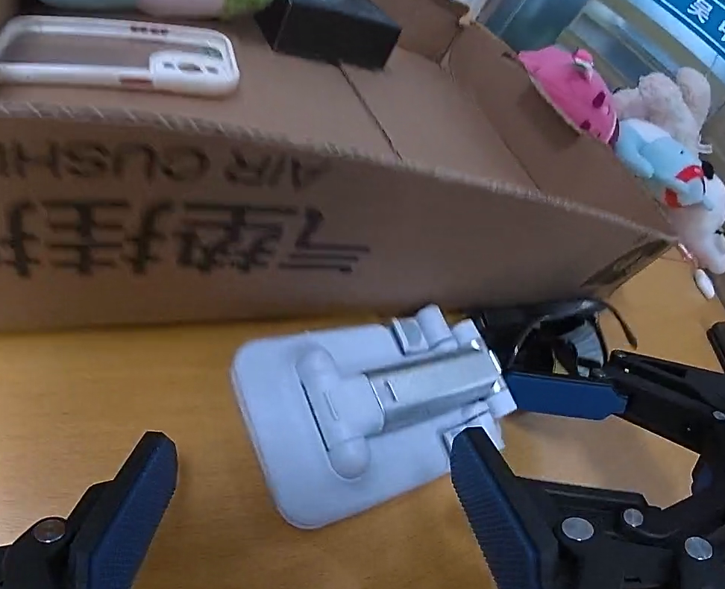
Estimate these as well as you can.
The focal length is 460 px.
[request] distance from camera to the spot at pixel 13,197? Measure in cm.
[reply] Around 7.3 cm.
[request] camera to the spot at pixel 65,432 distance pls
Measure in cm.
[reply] Around 11.2 cm.
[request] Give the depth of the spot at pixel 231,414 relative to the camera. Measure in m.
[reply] Around 0.143 m.
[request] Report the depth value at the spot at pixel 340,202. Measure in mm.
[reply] Around 116 mm.
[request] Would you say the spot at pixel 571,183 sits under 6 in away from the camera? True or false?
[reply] False.
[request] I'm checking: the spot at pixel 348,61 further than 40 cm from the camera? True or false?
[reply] False.
